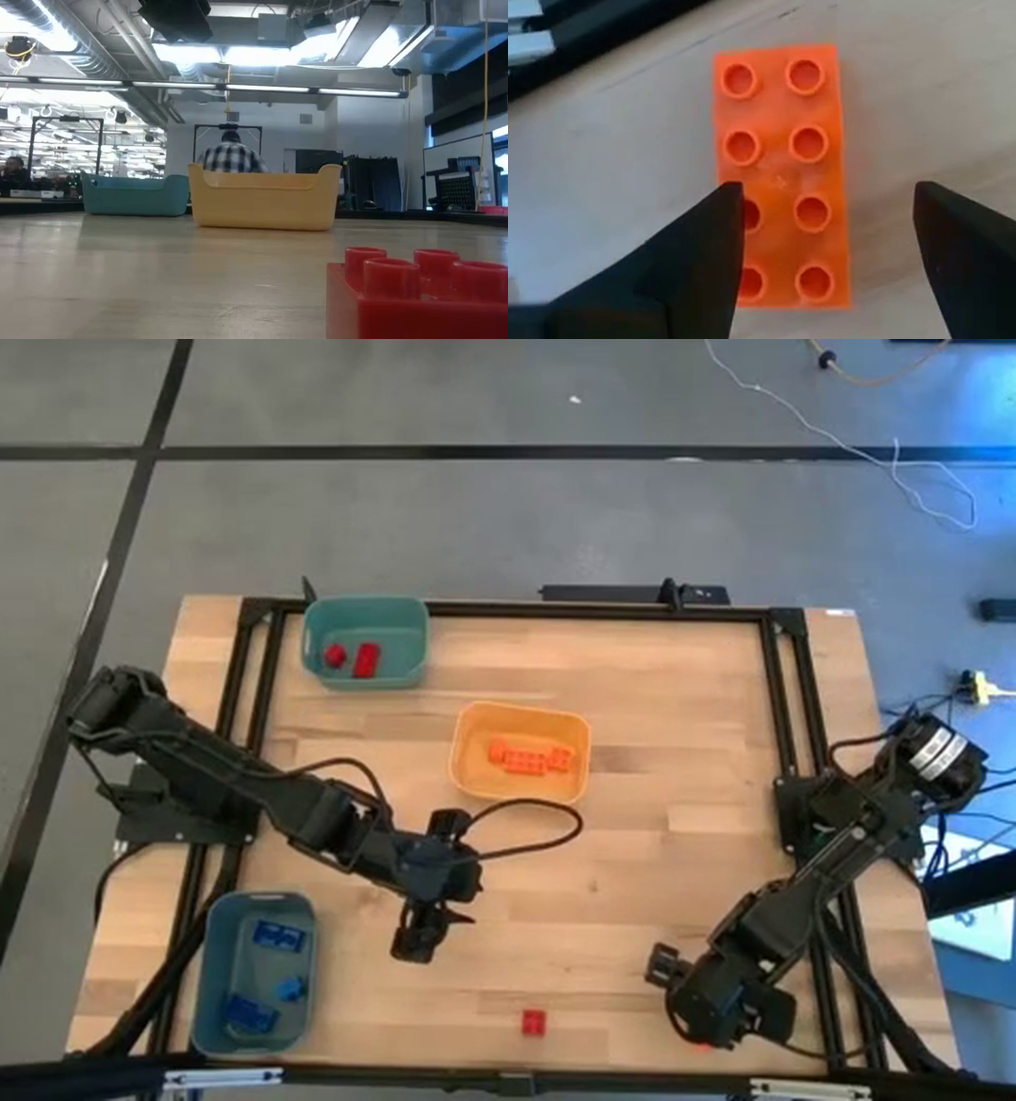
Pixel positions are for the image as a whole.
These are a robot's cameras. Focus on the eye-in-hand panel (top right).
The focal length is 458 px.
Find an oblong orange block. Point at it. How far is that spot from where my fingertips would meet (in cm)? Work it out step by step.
Where the fingertips would meet: at (839, 207), depth ≈ 10.9 cm
Oblong orange block: at (781, 161), depth ≈ 10.7 cm
Forward = object depth - fingertip depth = 10.7 - 10.9 = -0.2 cm
Right of the fingertips ≈ -1.4 cm
Down from the fingertips ≈ -1.1 cm
Straight-line distance = √(forward² + right² + down²) = √((-0.2)² + (-1.4)² + (-1.1)²) = 1.8 cm
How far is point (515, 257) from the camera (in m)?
0.148
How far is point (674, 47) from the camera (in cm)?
14.1
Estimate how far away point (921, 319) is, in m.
0.124
